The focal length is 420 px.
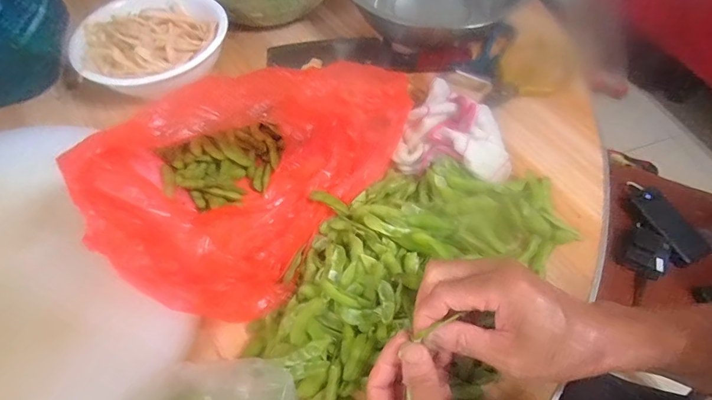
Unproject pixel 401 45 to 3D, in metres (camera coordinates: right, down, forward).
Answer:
(0.066, -0.225, 0.602)

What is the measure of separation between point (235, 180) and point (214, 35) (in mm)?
212

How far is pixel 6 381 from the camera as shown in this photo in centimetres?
33.5

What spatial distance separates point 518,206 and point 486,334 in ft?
0.577

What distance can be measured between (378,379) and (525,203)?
0.237 m

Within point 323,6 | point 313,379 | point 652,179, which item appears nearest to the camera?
point 313,379

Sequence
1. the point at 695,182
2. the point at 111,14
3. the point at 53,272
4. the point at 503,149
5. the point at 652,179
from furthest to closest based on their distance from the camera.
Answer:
the point at 695,182 > the point at 652,179 > the point at 111,14 > the point at 503,149 > the point at 53,272

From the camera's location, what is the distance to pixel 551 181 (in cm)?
47.1

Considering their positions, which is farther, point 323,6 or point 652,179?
point 652,179

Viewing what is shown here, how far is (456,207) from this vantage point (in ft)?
1.367

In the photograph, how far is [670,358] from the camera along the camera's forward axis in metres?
0.280

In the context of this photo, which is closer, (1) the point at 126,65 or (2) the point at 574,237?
(2) the point at 574,237

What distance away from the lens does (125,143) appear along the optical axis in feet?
1.084

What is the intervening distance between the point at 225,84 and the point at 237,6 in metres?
0.251

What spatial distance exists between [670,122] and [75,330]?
5.641 feet

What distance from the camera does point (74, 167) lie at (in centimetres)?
30.1

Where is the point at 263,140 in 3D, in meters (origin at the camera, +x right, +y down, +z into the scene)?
(-0.110, -0.070, 0.493)

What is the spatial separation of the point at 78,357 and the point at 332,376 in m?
0.212

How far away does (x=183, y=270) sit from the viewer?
31.6 cm

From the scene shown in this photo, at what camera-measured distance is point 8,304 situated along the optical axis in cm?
36.9

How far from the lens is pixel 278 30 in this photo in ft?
2.102

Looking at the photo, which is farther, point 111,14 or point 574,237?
point 111,14

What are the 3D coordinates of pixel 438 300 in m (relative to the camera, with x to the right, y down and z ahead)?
(0.058, 0.071, 0.293)
